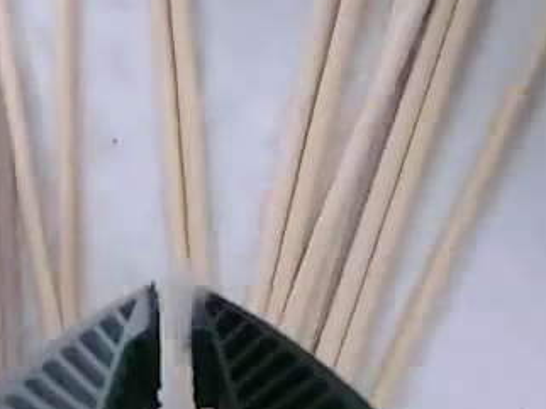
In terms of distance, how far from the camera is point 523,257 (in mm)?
199

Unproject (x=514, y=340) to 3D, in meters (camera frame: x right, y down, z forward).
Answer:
(0.059, 0.033, 0.201)

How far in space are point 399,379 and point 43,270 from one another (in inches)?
4.19

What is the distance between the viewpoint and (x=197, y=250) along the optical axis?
21.7 cm

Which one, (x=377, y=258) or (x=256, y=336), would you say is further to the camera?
(x=377, y=258)

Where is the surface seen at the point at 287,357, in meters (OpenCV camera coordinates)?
(0.002, 0.023, 0.119)

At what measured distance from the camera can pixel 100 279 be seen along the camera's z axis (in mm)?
225

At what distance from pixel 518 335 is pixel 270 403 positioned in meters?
0.11

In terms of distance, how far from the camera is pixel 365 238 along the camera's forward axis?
0.21 m

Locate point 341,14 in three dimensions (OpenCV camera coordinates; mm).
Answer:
(18, -49, 200)

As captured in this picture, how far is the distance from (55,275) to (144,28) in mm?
79

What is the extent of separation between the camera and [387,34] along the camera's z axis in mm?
200

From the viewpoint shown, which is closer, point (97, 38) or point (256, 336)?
point (256, 336)

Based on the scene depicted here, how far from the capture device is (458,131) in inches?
7.83

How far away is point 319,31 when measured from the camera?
0.665 feet

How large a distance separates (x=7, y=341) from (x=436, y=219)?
0.13 metres

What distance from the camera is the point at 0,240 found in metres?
0.23

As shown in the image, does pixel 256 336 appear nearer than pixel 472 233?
Yes

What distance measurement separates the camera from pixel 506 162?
19.7cm
